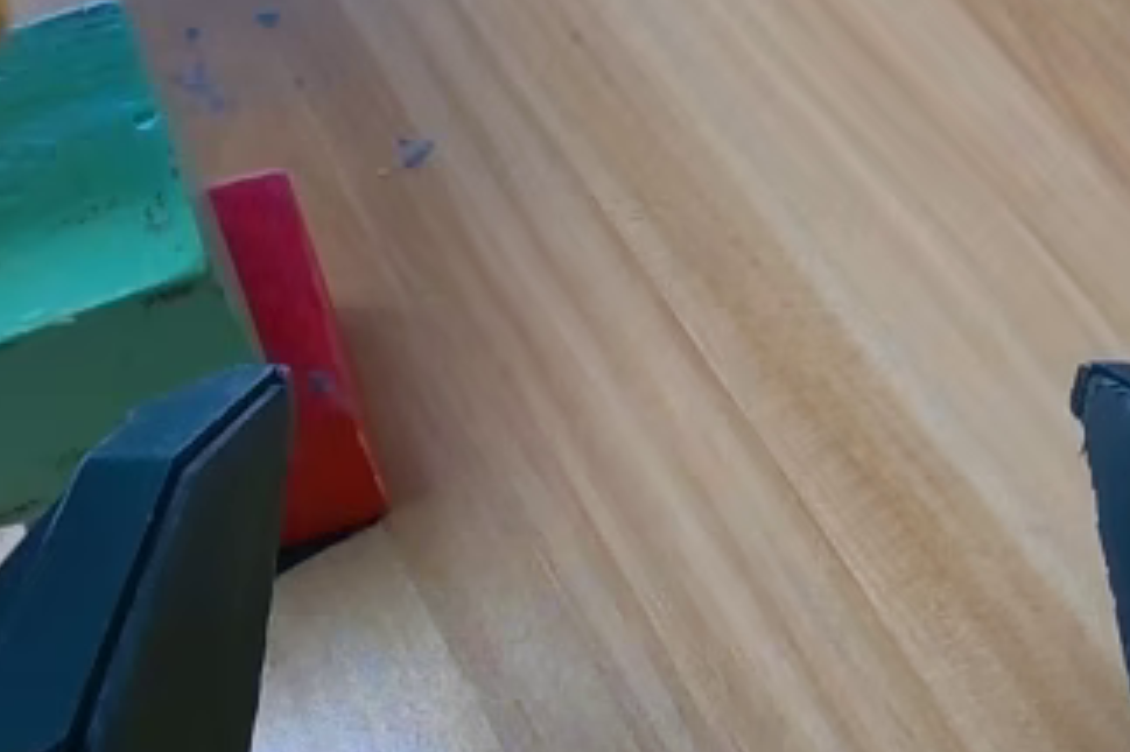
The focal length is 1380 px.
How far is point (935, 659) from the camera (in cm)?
20.2
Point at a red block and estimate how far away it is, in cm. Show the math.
Location: (337, 494)
Endpoints: (259, 172), (338, 534)
Apparent size = √((338 - 259)² + (534 - 172)²) = 371 px
True size ≈ 5.6 cm
Depth = focal length × true size / apparent size = 1380 × 5.6 / 371 = 20.8 cm
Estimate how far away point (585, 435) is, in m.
0.22
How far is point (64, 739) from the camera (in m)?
0.08
